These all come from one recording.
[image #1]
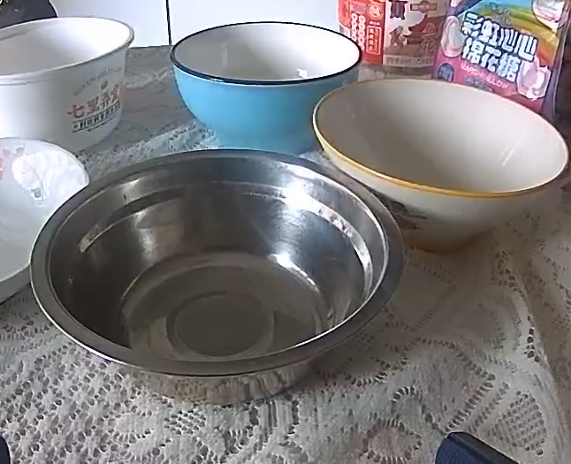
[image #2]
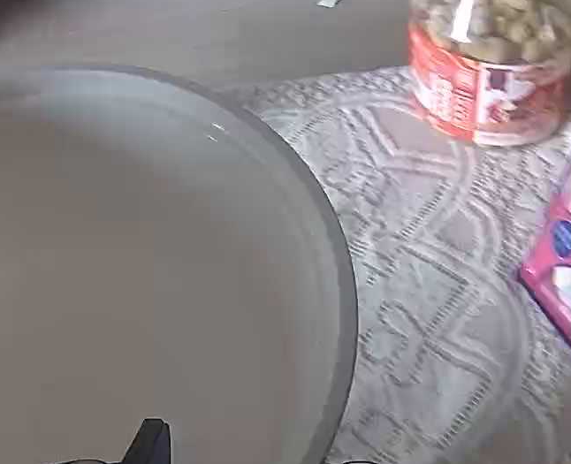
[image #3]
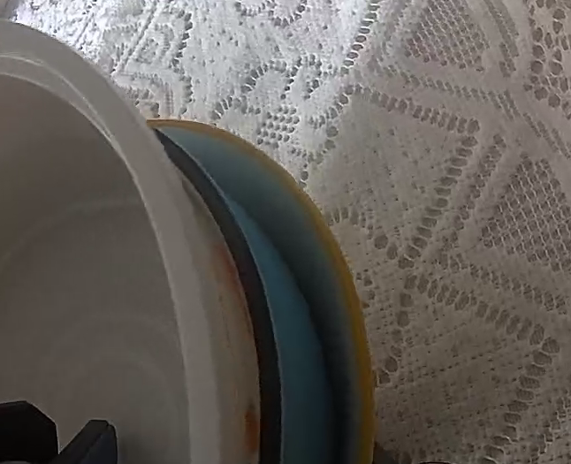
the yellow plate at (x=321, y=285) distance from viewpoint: 10.8 centimeters
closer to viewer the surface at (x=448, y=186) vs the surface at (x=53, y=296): the surface at (x=53, y=296)
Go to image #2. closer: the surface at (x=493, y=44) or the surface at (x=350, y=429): the surface at (x=350, y=429)
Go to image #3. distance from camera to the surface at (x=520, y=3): 19.2 centimeters
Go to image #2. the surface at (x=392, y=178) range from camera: 45.7 centimeters
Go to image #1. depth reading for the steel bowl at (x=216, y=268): 37.1 centimeters
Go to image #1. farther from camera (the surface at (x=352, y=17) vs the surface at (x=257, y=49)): the surface at (x=352, y=17)
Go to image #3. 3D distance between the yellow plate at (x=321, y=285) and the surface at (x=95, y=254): 6.0 centimeters
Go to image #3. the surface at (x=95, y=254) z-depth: 14.3 centimeters
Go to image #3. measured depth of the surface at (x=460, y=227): 18.1 centimeters
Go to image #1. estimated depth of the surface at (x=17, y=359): 31.2 centimeters
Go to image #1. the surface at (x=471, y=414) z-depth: 29.6 centimeters
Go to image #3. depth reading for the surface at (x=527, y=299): 16.2 centimeters
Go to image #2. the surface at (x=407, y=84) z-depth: 52.1 centimeters
